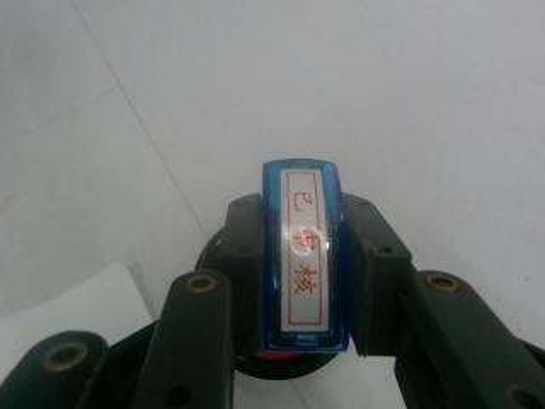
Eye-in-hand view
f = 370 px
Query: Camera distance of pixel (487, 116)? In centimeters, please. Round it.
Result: 20 centimeters
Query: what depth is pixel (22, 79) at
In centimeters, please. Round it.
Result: 22 centimeters
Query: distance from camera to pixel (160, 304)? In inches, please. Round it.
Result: 6 inches
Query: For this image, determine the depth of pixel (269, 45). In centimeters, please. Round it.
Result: 23 centimeters
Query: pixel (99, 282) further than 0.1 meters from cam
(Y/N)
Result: Y
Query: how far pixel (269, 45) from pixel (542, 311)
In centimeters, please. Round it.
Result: 19 centimeters
